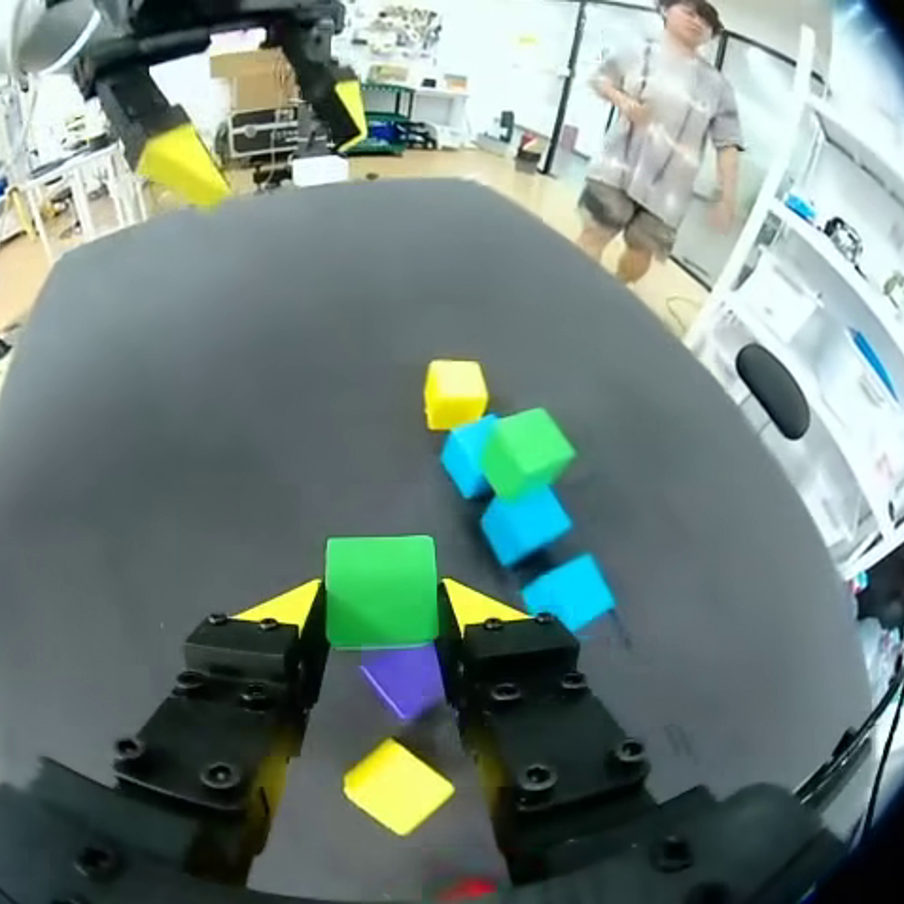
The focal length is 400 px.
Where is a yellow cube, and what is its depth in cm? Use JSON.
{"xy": [398, 783], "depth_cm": 10.7}
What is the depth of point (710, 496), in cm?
23.6
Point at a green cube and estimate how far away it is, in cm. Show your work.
Pixel: (381, 591)
Opposite edges: (326, 594), (436, 591)
Size in the image = √((436 − 326)² + (594 − 591)²) = 110 px
True size ≈ 2.8 cm
Distance from the camera = focal length × true size ÷ size in the image = 400 × 2.8 ÷ 110 = 10.2 cm
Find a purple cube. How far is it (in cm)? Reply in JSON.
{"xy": [403, 678], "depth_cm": 13.4}
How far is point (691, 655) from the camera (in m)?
0.166
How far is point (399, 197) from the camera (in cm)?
47.0
